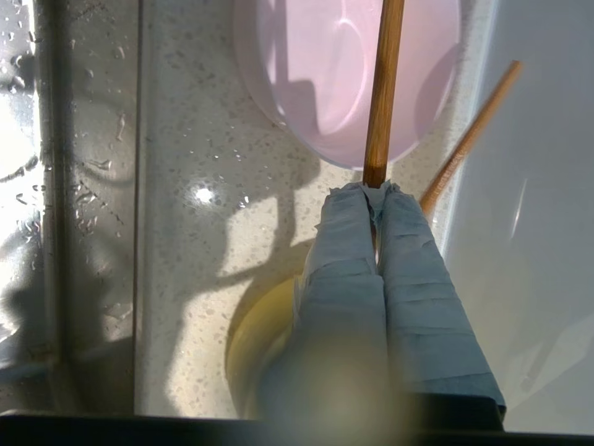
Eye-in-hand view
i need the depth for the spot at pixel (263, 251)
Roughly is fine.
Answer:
Seen from the camera, the spot at pixel (263, 251) lies at a depth of 23 cm.
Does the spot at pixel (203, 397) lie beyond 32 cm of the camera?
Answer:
No
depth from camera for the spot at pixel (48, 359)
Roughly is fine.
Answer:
Looking through the camera, the spot at pixel (48, 359) is about 39 cm away.
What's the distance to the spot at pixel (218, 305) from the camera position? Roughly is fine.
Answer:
From the viewpoint of this photo, the spot at pixel (218, 305) is 23 cm away.
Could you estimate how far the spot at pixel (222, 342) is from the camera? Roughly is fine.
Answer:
The spot at pixel (222, 342) is at a depth of 23 cm.
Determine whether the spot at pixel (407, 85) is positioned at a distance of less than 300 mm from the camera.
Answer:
Yes
